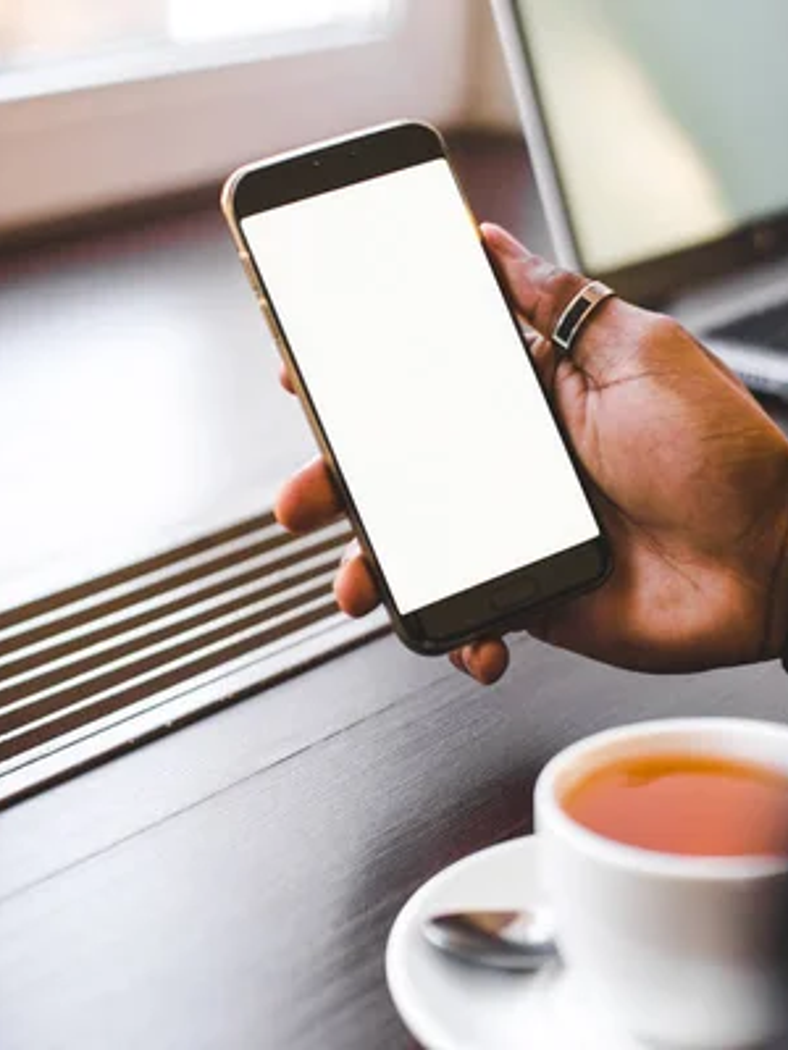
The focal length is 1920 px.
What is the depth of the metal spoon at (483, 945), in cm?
61.0
